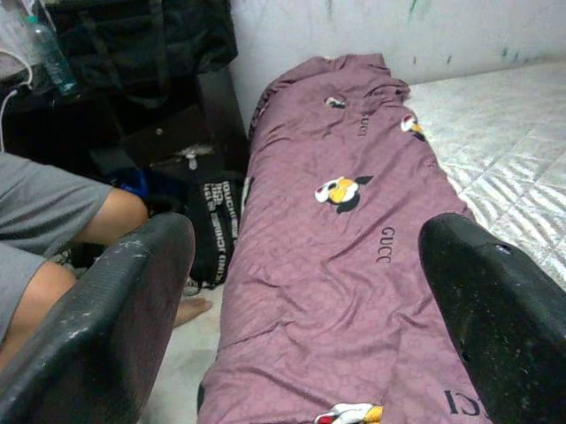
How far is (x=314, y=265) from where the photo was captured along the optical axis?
23.10 inches

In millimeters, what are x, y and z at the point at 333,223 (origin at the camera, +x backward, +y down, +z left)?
(-666, 22, -89)

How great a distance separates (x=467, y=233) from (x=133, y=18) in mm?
984

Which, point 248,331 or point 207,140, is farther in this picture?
point 207,140

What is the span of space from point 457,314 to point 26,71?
137.4 centimetres

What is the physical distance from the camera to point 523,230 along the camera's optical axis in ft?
1.903

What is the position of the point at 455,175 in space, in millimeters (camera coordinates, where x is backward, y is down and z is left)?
(-748, -77, -356)

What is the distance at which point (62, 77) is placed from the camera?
41.65 inches

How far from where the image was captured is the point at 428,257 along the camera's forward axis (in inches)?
3.77

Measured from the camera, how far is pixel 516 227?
58.9 cm

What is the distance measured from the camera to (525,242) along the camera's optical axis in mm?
558

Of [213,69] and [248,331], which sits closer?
[248,331]

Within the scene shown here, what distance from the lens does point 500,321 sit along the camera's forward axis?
66 millimetres

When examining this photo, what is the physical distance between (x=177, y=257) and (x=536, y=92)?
1240 millimetres

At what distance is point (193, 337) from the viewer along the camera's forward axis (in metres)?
1.020

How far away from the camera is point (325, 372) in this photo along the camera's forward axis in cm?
42.7

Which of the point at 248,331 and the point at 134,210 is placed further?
the point at 134,210

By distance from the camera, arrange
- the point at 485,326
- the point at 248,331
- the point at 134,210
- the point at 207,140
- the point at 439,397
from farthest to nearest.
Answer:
the point at 207,140 > the point at 134,210 > the point at 248,331 > the point at 439,397 > the point at 485,326

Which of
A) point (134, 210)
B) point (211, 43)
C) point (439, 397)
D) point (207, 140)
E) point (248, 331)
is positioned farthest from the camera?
point (207, 140)

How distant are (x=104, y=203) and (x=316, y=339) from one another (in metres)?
0.534

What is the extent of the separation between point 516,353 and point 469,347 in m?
0.016

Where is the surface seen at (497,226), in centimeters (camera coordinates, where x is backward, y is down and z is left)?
(-59.7, 2.4, -35.4)

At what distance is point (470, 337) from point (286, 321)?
0.450 meters
